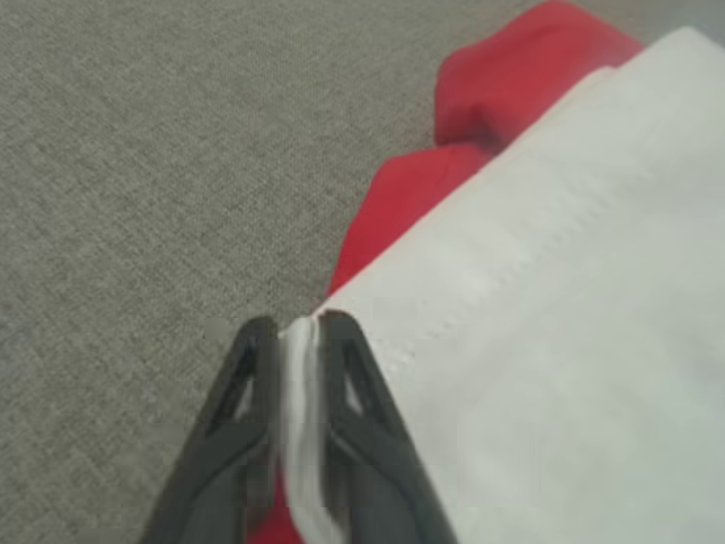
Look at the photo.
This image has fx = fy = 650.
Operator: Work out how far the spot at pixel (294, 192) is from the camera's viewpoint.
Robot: approximately 14.6 cm
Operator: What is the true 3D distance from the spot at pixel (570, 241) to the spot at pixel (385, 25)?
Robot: approximately 12.2 cm
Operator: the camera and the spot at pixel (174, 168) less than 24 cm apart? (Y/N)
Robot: Y
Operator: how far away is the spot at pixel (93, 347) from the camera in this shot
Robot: approximately 11.9 cm
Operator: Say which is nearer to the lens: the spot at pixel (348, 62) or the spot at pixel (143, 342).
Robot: the spot at pixel (143, 342)
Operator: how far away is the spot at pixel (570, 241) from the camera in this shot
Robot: approximately 9.8 cm
